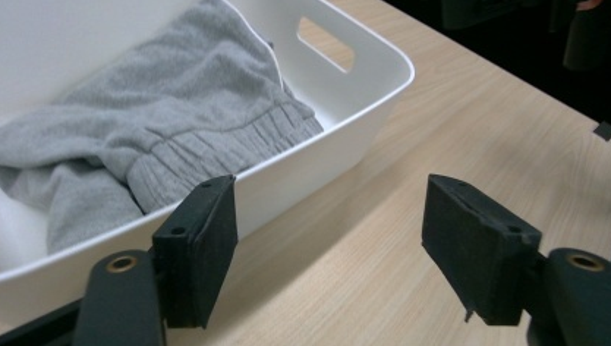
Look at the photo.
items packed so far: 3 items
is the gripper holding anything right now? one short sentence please no, there's nothing between its fingers.
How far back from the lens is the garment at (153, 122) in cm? About 18.3 cm
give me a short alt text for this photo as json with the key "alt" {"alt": "grey fabric in a white plastic basket on a light wood surface"}
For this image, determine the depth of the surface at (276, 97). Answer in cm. About 23.3 cm
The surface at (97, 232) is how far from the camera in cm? About 13.4 cm
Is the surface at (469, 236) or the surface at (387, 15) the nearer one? The surface at (469, 236)
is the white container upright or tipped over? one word upright
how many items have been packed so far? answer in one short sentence 3 items have been packed so far.
